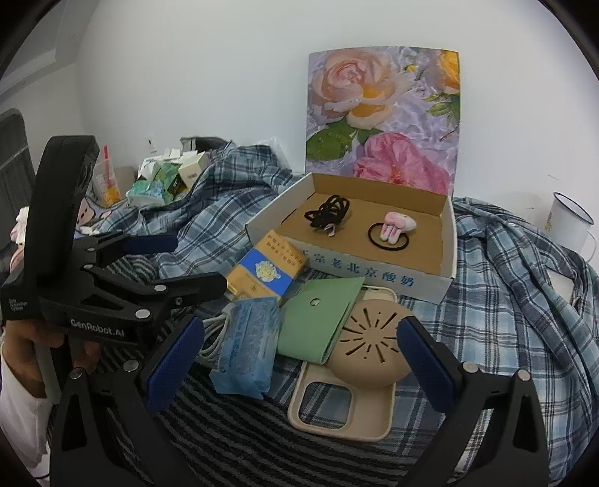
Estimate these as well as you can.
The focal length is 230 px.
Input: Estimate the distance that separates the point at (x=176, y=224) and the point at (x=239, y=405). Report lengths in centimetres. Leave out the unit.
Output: 32.3
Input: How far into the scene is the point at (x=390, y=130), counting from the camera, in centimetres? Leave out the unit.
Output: 33.7
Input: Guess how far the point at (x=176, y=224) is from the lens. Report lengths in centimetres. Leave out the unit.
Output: 36.0
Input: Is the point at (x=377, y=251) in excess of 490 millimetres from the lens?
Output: no
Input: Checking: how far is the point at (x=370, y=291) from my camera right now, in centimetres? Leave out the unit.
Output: 22.0
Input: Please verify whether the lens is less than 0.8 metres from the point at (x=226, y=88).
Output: yes
